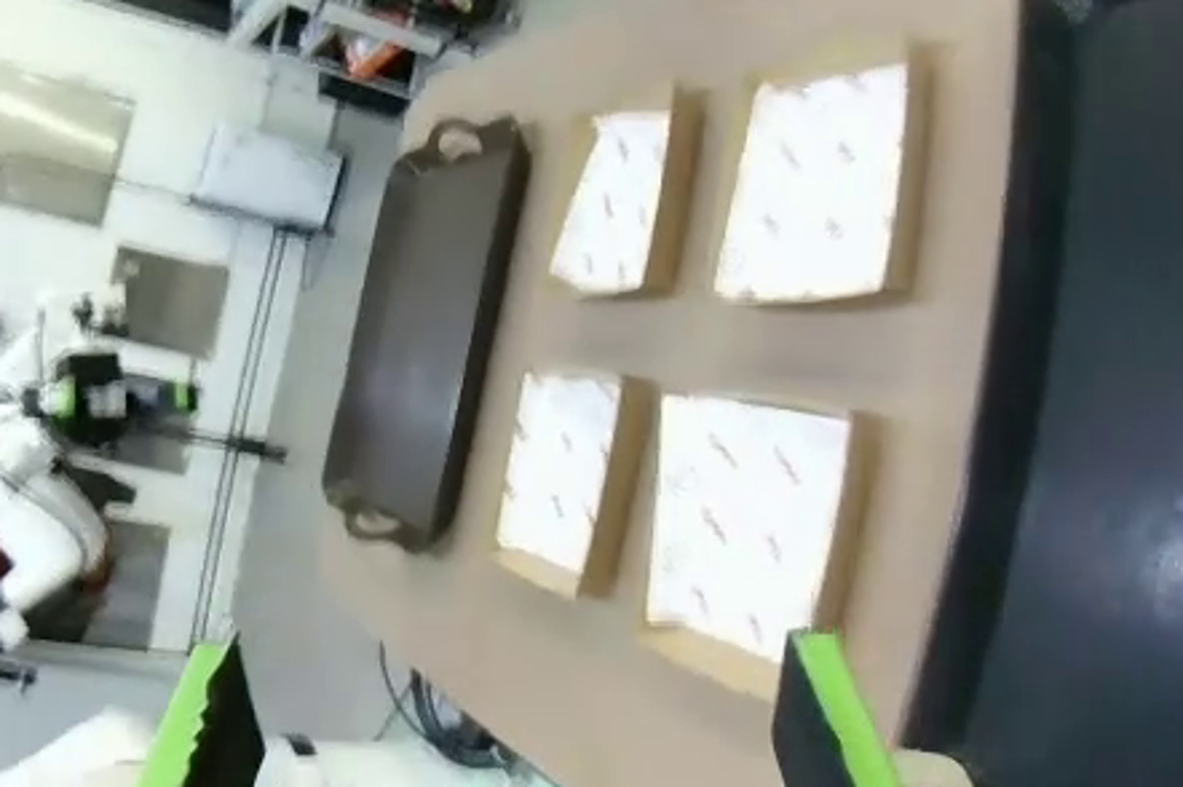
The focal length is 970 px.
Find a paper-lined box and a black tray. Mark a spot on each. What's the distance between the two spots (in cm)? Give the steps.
Paper-lined box: pixel (831, 127), depth ≈ 50.6 cm
Black tray: pixel (456, 191), depth ≈ 93.0 cm
Difference in the image plane ≈ 22.9 cm
Depth difference = 93.0 - 50.6 = 42.4 cm
Straight-line distance = √(difference in the image plane² + depth difference²) = √(22.9² + 42.4²) = 48.2 cm
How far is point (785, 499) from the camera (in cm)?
48.9
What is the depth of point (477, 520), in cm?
77.1
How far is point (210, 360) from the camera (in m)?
4.064
